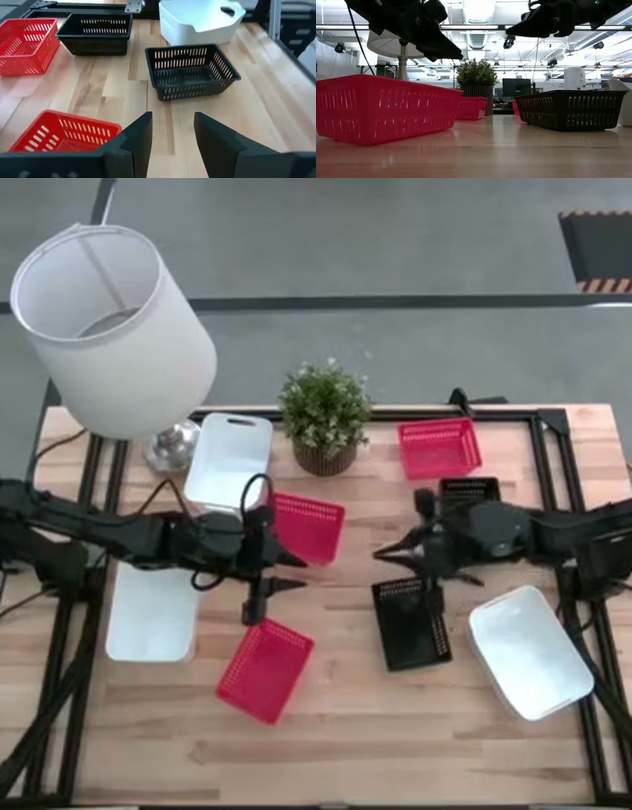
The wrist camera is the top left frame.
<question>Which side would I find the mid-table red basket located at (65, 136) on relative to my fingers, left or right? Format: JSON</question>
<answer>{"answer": "left"}</answer>
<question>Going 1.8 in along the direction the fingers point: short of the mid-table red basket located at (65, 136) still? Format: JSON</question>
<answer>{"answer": true}</answer>
